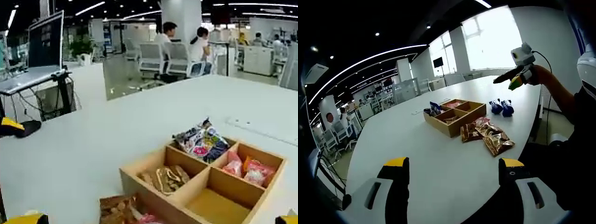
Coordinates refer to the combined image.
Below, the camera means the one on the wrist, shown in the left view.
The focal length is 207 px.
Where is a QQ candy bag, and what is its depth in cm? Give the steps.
Location: (201, 140)
Edges: (188, 154), (214, 130)
Apparent size = √((214 − 188)² + (154 − 130)²) = 35 px
Real size ≈ 6.6 cm
Distance from the camera = focal length × real size / apparent size = 207 × 6.6 / 35 = 39.0 cm
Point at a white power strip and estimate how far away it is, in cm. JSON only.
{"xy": [273, 136], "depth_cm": 48.1}
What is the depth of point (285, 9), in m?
4.606
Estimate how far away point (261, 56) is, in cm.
469.7
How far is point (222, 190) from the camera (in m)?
0.304
